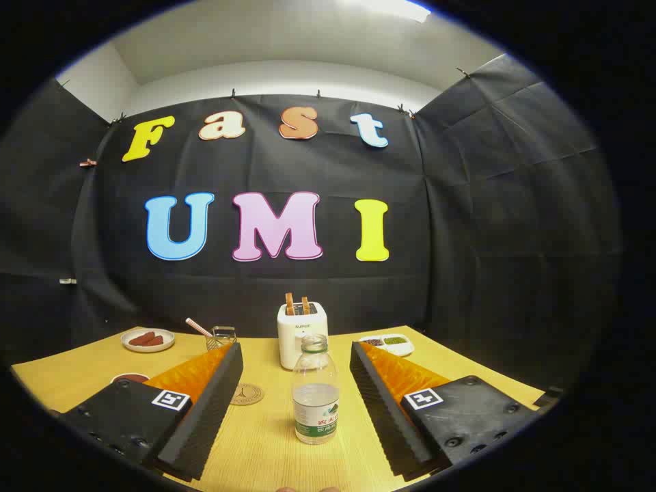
Q: What's the camera's distance to the white dish at 390,343? No need to be exact.
A: 0.58 m
Q: Please tell me the depth of the spot at pixel 219,101 as seen from the camera. No need to be exact.
A: 0.87 m
Q: So which is further, the round brown coaster at 245,393 or the spot at pixel 387,260?
A: the spot at pixel 387,260
